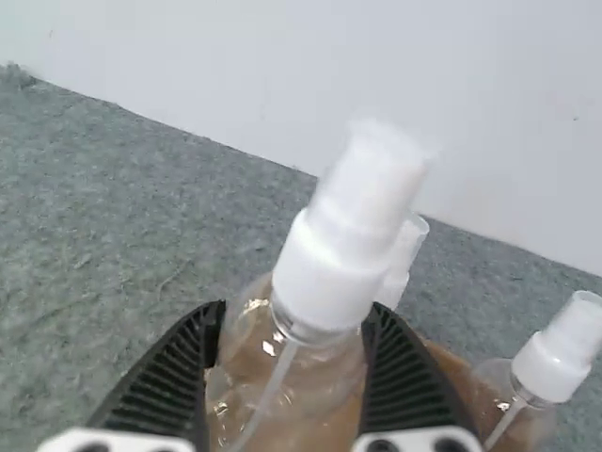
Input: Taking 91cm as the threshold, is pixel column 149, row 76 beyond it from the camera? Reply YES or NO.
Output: NO.
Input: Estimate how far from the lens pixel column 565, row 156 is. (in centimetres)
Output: Its depth is about 46cm.
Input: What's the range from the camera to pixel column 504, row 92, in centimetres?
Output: Approximately 43cm.
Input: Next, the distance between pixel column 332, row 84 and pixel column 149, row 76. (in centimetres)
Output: About 23cm.
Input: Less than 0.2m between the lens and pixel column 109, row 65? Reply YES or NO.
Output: NO.
